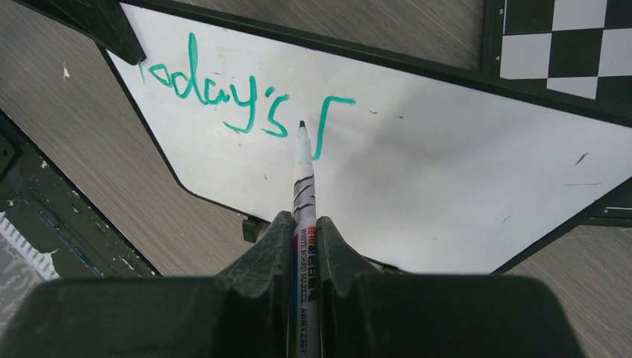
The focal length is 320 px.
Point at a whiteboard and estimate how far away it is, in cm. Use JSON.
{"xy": [457, 168], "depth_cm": 17.3}
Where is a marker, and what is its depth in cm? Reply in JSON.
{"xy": [303, 343], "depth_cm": 9.2}
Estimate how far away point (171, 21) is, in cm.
16.2
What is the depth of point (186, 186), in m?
0.325
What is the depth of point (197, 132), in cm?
23.7
